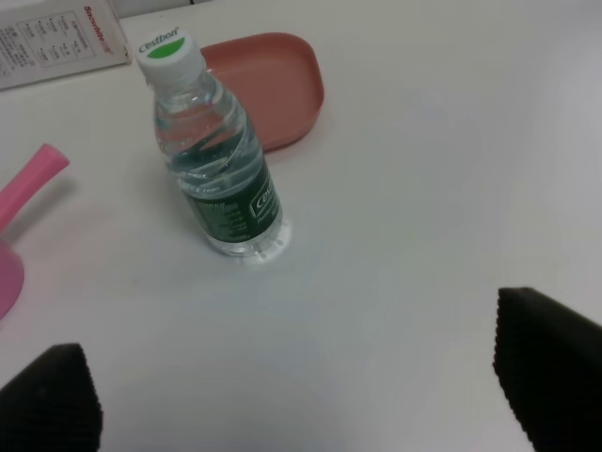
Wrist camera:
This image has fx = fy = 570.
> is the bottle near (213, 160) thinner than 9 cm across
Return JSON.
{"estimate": true}
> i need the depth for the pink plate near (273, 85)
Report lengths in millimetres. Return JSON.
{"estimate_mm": 481}
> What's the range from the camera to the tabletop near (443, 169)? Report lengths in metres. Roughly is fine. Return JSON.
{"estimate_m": 0.40}
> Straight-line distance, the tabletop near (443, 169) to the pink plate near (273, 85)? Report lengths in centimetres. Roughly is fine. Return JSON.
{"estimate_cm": 17}
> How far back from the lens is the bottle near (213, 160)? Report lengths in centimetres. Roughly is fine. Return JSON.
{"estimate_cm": 30}
